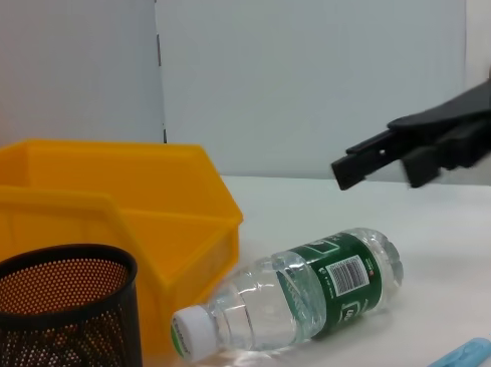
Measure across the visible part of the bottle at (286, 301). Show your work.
True span ~ 5.9 cm
Endpoints: (271, 256), (300, 341)
Apparent span = sqrt((300 - 271)**2 + (341 - 256)**2) = 90 px
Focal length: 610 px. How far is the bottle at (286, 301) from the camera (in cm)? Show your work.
Distance from the camera = focal length * true span / apparent span = 610 * 5.9 / 90 = 40.0 cm
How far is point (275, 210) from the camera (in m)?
0.706
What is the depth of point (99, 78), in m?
0.723
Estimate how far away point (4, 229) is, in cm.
43.7
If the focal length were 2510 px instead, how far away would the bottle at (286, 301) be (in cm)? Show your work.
Distance from the camera = focal length * true span / apparent span = 2510 * 5.9 / 90 = 164.5 cm
